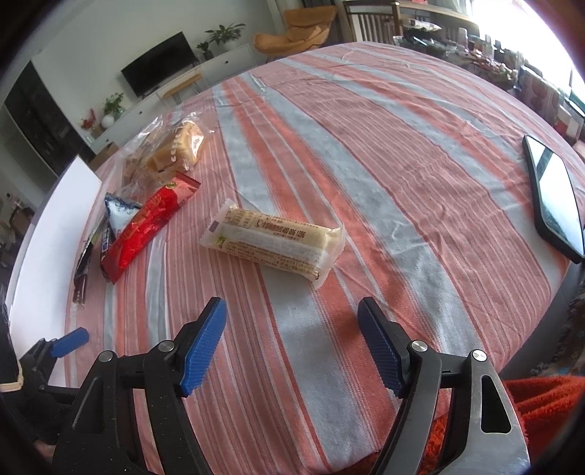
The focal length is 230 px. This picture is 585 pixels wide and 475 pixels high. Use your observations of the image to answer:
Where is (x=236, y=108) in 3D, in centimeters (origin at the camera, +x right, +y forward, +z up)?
(-8.7, 31.6, 21.8)

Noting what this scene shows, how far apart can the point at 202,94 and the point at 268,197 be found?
484 millimetres

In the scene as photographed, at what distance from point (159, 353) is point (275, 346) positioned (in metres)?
0.07

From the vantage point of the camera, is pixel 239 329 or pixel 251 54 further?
pixel 251 54

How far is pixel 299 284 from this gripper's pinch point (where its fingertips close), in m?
0.01

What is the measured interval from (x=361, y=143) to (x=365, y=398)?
201mm

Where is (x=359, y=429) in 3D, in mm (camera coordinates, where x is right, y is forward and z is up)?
(36, 82, -97)

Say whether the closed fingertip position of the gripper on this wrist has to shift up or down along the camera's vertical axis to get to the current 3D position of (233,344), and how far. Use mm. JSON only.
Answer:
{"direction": "down", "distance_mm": 27}

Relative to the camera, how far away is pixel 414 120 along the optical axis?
0.19 meters

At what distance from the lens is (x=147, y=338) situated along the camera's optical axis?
143mm

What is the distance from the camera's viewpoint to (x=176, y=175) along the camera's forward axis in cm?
21.2

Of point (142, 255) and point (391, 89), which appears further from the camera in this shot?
point (391, 89)

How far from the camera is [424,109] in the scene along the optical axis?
19.9cm

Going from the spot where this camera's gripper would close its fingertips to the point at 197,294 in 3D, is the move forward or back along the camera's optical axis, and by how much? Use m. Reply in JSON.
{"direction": "forward", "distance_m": 0.023}

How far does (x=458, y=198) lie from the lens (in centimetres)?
13.3

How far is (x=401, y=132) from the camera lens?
0.18 metres

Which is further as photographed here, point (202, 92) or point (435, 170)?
point (202, 92)

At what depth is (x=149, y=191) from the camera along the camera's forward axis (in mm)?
256

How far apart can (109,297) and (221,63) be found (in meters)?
2.73

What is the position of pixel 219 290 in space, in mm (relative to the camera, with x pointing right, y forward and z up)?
(-49, 149, -34)

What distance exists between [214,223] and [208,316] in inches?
3.56

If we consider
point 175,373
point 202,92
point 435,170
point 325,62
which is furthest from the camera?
point 202,92

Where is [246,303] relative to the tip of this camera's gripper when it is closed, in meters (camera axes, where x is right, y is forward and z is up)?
(-0.028, 0.009, -0.003)

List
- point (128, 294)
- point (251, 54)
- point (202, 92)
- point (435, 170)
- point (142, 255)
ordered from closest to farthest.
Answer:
point (435, 170) → point (128, 294) → point (142, 255) → point (202, 92) → point (251, 54)

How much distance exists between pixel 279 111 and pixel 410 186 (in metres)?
0.20

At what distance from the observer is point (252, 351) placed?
121 mm

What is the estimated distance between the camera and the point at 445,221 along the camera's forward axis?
0.417ft
